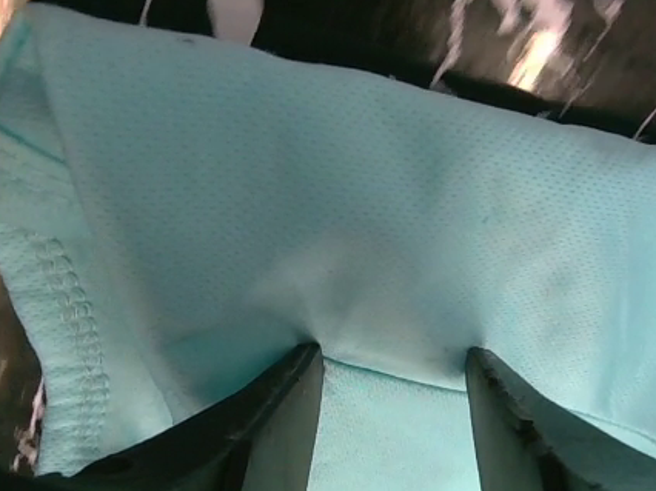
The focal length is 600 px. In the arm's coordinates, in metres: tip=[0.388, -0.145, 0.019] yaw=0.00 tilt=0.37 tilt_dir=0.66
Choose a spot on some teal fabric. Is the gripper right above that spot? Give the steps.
Teal fabric: pixel (191, 208)
Where the gripper would land: (383, 346)
Offset right in the image ≈ -0.039 m
Offset up in the image ≈ 0.046 m
Image right, in the arm's axes = (cos(yaw), sin(yaw)) = (cos(0.00), sin(0.00)) = (1.000, 0.000)
Image up, in the arm's axes = (-sin(yaw), cos(yaw)) = (0.000, 1.000)
Move = offset right × image right + offset up × image up = -0.039 × (1.000, 0.000) + 0.046 × (0.000, 1.000) = (-0.039, 0.046) m
Target = tip + move = (0.388, -0.145) + (-0.039, 0.046) = (0.349, -0.099) m
Distance to move = √((-0.039)² + 0.046²) = 0.060 m
Lined up (within 0.02 m)? 0.060 ≥ 0.02, so no
